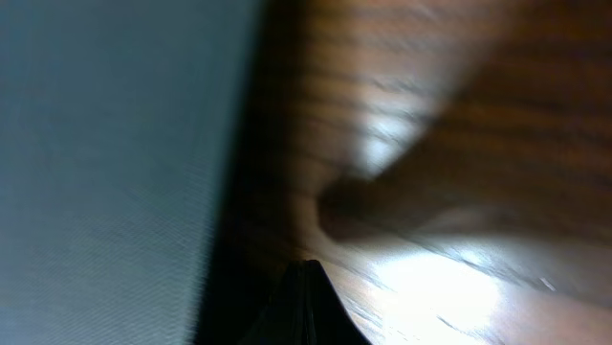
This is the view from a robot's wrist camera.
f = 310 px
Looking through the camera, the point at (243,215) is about 0.130 m away.
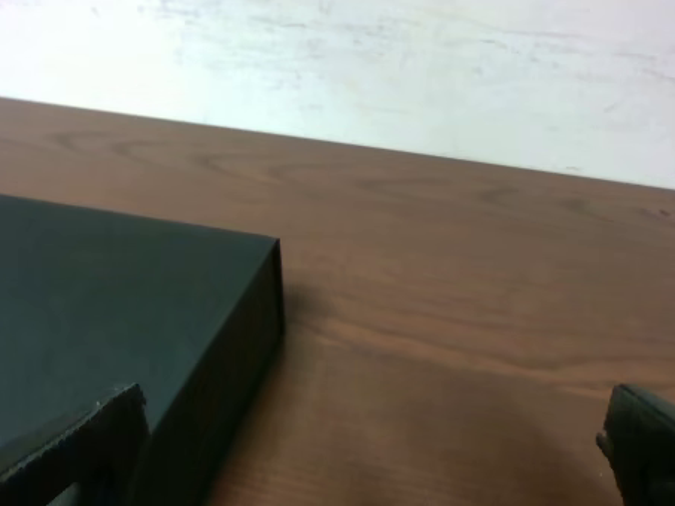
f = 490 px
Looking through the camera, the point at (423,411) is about 0.294 m away.
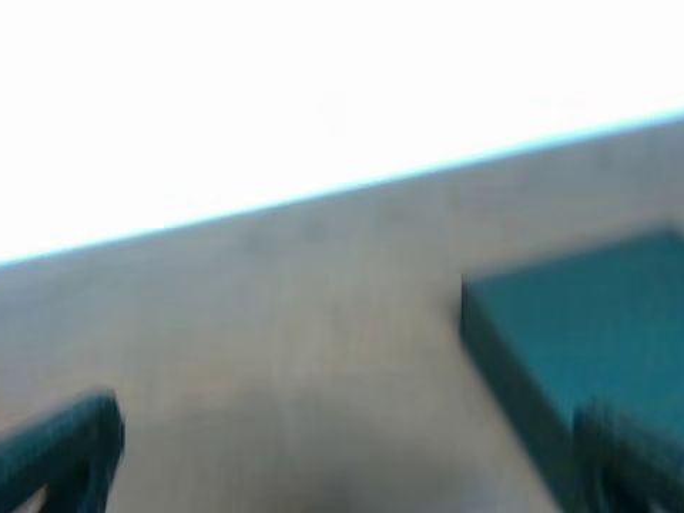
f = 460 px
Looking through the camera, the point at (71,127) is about 0.593 m away.
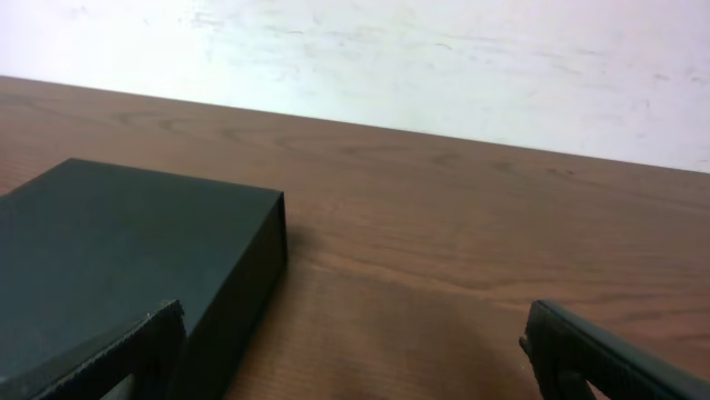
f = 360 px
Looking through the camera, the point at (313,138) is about 0.565 m away.
